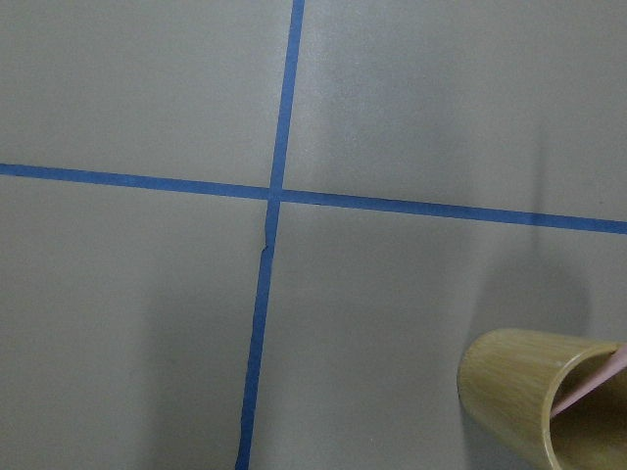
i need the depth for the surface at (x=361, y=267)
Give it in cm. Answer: 35.8cm
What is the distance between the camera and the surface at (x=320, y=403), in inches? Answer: 13.6in
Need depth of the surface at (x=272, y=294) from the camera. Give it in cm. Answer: 35.7cm
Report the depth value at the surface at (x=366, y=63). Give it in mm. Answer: 382mm
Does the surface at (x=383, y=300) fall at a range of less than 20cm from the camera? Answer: No
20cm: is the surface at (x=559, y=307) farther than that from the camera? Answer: Yes
